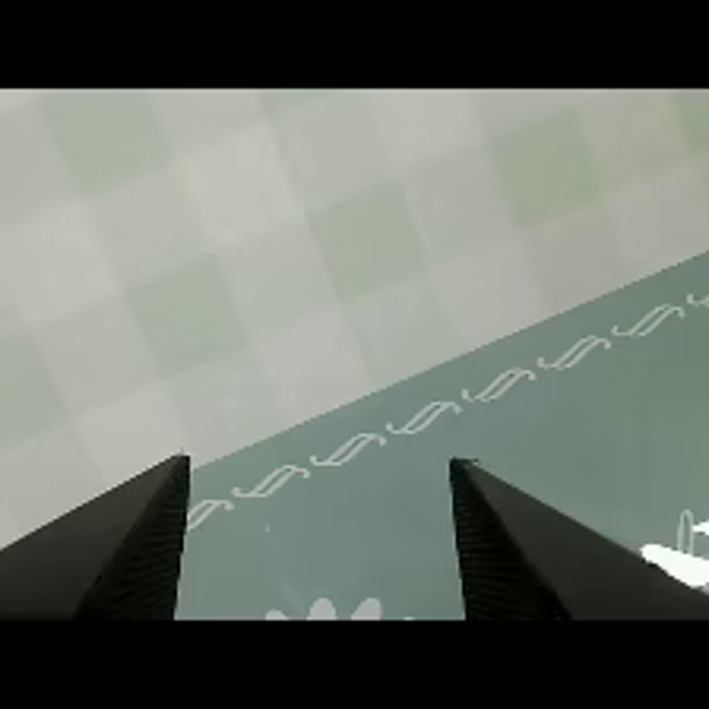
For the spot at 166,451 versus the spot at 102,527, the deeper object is the spot at 166,451.
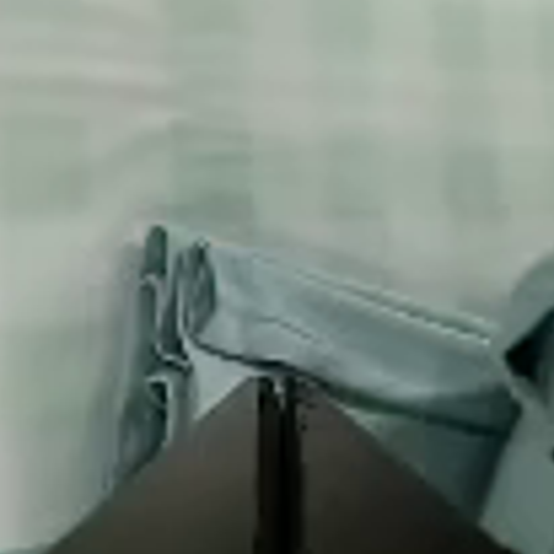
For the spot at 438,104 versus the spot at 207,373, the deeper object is the spot at 438,104.
